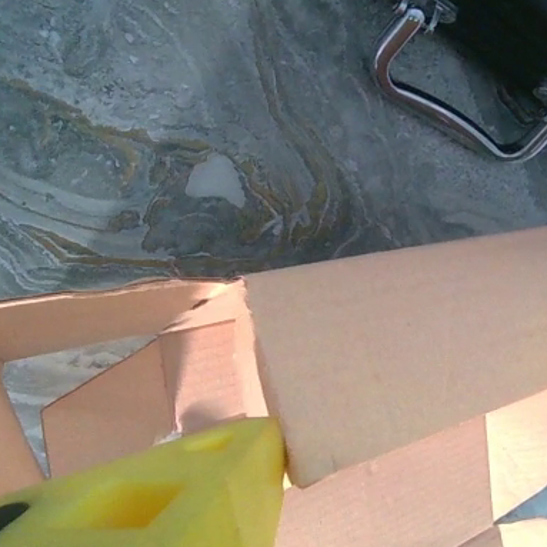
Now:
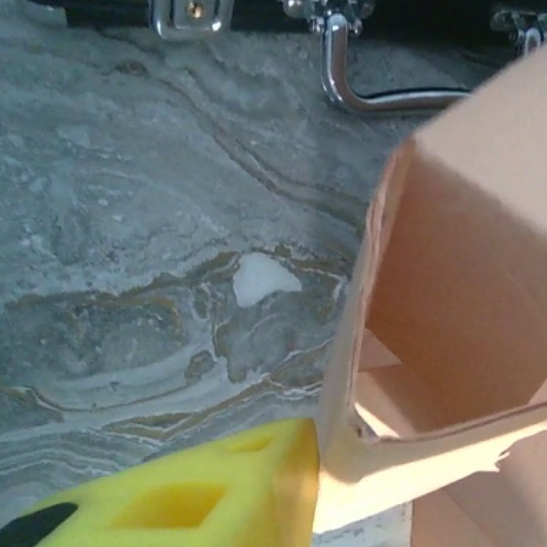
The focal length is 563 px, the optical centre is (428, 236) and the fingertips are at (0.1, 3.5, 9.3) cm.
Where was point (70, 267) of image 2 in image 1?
[69, 78]
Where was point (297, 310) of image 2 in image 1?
[227, 222]
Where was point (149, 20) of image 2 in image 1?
out of view
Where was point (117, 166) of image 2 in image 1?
[160, 13]
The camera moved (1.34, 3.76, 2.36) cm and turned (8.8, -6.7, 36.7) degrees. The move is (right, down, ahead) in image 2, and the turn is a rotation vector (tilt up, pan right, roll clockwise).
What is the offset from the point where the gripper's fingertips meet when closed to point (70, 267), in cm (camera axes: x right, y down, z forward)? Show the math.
In image 1: (69, 78)
Lens distortion: small
Corrected for the turn = (69, 78) rotated by (-8.8, 6.7, -36.7) degrees = (157, 377)
Shift in y = 377 - 267 = 110 px
Pixels from centre = 377 - 236 = 141 px
Depth = (focal length * move down - pixels from centre * move ahead) / shift = (563 * 3.76 - 141 * 2.36) / 110 = (2116.88 - 332.76) / 110 = 1784.12 / 110 = 16.2 cm
Right of the camera = (x - centre x) * depth / focal length = (70 - 428) * 16.2 / 563 = -10.3 cm
Down from the camera = (y - centre y) * depth / focal length = (267 - 236) * 16.2 / 563 = 0.9 cm
Offset = (right, down, depth) - fingertips = (-10.3, 0.9, 16.2) - (0.1, 3.5, 9.3) = (-10.4, -2.6, 6.9) cm
Between the fingers? no
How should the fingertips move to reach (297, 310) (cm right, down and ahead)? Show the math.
In image 1: (227, 222)
Lens distortion: small
Corrected for the turn = (227, 222) rotated by (-8.8, 6.7, -36.7) degrees = (348, 404)
Shift in y = 404 - 310 = 94 px
Pixels from centre = 404 - 236 = 168 px
Depth = (focal length * move down - pixels from centre * move ahead) / shift = (563 * 3.76 - 168 * 2.36) / 94 = (2116.88 - 396.48) / 94 = 1720.4 / 94 = 18.3 cm
Right of the camera = (x - centre x) * depth / focal length = (297 - 428) * 18.3 / 563 = -4.3 cm
Down from the camera = (y - centre y) * depth / focal length = (310 - 236) * 18.3 / 563 = 2.4 cm
Offset = (right, down, depth) - fingertips = (-4.3, 2.4, 18.3) - (0.1, 3.5, 9.3) = (-4.4, -1.1, 9.0) cm
Between the fingers? no
